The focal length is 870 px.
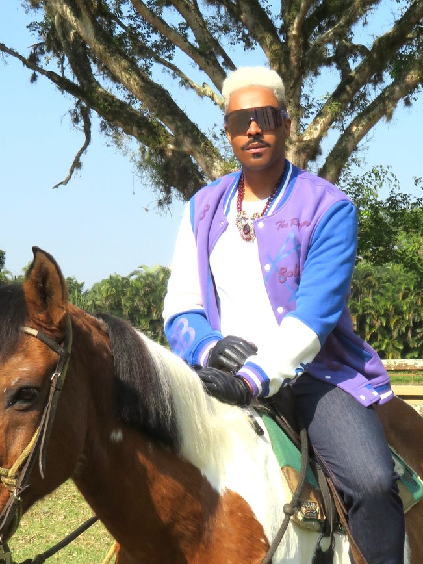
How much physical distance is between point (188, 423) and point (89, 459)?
326mm

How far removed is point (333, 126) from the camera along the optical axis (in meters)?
14.4

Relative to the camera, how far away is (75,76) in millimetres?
15929

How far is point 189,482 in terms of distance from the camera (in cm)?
262

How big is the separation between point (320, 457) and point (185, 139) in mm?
11136

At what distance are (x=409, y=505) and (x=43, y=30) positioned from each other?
1536 centimetres

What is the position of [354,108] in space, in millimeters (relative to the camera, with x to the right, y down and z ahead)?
(2396, -2858, 14983)

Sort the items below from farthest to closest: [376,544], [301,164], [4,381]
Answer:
[301,164] → [376,544] → [4,381]

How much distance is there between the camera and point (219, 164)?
13475mm

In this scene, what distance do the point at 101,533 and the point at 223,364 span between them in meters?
7.20

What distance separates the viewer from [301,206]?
3068mm

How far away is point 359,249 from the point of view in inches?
638

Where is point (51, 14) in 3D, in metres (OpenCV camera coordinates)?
(-2.79, -4.62, 16.20)

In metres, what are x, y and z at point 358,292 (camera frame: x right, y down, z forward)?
(5.66, 0.44, 33.50)

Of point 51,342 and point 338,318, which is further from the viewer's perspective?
point 338,318

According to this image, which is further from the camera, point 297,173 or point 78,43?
point 78,43

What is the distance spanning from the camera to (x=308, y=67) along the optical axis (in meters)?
15.0

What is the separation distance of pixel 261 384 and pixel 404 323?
3025 centimetres

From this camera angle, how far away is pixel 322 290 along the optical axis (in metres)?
2.89

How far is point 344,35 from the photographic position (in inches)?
584

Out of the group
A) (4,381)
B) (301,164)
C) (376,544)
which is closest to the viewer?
(4,381)

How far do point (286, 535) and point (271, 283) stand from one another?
2.83 feet

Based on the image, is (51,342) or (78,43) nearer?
(51,342)
